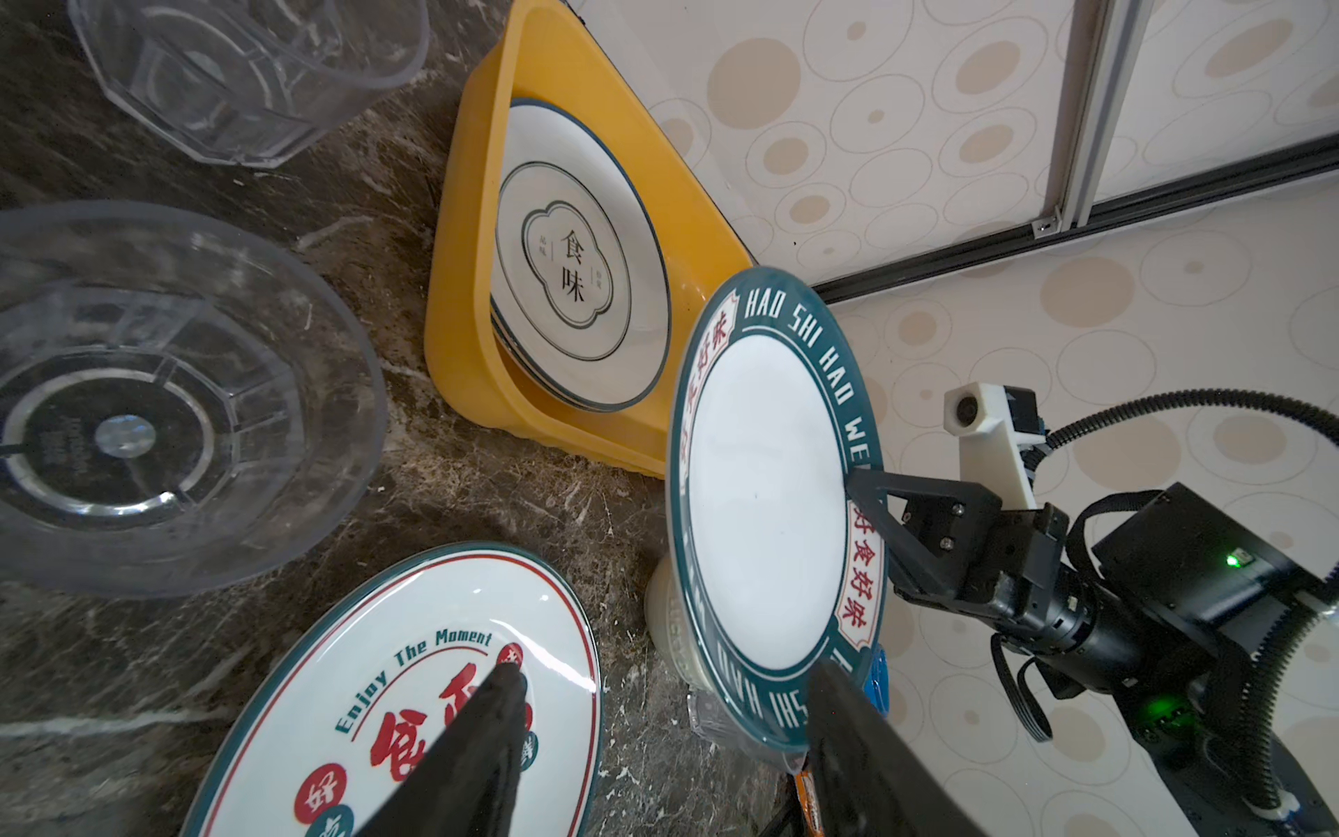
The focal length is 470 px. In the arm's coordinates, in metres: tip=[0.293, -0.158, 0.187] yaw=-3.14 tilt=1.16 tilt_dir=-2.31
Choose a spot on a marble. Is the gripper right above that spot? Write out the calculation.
Marble: pixel (132, 681)
Where the gripper would land: (302, 634)
Offset right in the image ~ -0.036 m
Offset up in the image ~ -0.011 m
Image right, in the arm's axes = (cos(yaw), sin(yaw)) = (cos(-3.14), sin(-3.14)) = (-1.000, -0.002)
Image up, in the arm's axes = (-sin(yaw), cos(yaw)) = (0.002, -1.000)
Move = offset right * image right + offset up * image up = -0.036 * (-1.000, -0.002) + (-0.011) * (0.002, -1.000) = (0.036, 0.011) m
Target = tip + move = (0.293, -0.158) + (0.036, 0.011) = (0.329, -0.147) m
Distance to move = sqrt(0.036**2 + 0.011**2) = 0.038 m
Lined up (within 0.02 m)? 0.038 >= 0.02, so no
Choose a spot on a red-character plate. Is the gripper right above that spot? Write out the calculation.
Red-character plate: pixel (369, 687)
Where the gripper would land: (302, 634)
Offset right in the image ~ 0.036 m
Offset up in the image ~ -0.025 m
Image right, in the arm's axes = (cos(yaw), sin(yaw)) = (cos(-3.14), sin(-3.14)) = (-1.000, -0.002)
Image up, in the arm's axes = (-sin(yaw), cos(yaw)) = (0.002, -1.000)
Move = offset right * image right + offset up * image up = 0.036 * (-1.000, -0.002) + (-0.025) * (0.002, -1.000) = (-0.036, 0.025) m
Target = tip + move = (0.293, -0.158) + (-0.036, 0.025) = (0.257, -0.133) m
Distance to move = sqrt((-0.036)**2 + 0.025**2) = 0.044 m
Lined up (within 0.02 m)? 0.044 >= 0.02, so no
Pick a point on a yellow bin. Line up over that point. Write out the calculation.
Yellow bin: pixel (546, 62)
Where the gripper would land: (302, 634)
Offset right in the image ~ 0.065 m
Offset up in the image ~ 0.308 m
Image right, in the arm's axes = (cos(yaw), sin(yaw)) = (cos(-3.14), sin(-3.14)) = (-1.000, -0.002)
Image up, in the arm's axes = (-sin(yaw), cos(yaw)) = (0.002, -1.000)
Move = offset right * image right + offset up * image up = 0.065 * (-1.000, -0.002) + 0.308 * (0.002, -1.000) = (-0.064, -0.308) m
Target = tip + move = (0.293, -0.158) + (-0.064, -0.308) = (0.229, -0.466) m
Distance to move = sqrt((-0.064)**2 + (-0.308)**2) = 0.315 m
Lined up already (within 0.02 m)? 0.315 >= 0.02, so no
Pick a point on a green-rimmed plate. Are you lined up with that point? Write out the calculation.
Green-rimmed plate: pixel (778, 550)
Where the gripper would land: (302, 634)
Offset right in the image ~ 0.147 m
Offset up in the image ~ 0.028 m
Image right, in the arm's axes = (cos(yaw), sin(yaw)) = (cos(-3.14), sin(-3.14)) = (-1.000, -0.002)
Image up, in the arm's axes = (-sin(yaw), cos(yaw)) = (0.002, -1.000)
Move = offset right * image right + offset up * image up = 0.147 * (-1.000, -0.002) + 0.028 * (0.002, -1.000) = (-0.147, -0.028) m
Target = tip + move = (0.293, -0.158) + (-0.147, -0.028) = (0.146, -0.186) m
Distance to move = sqrt((-0.147)**2 + (-0.028)**2) = 0.150 m
Lined up (within 0.02 m)? 0.150 >= 0.02, so no
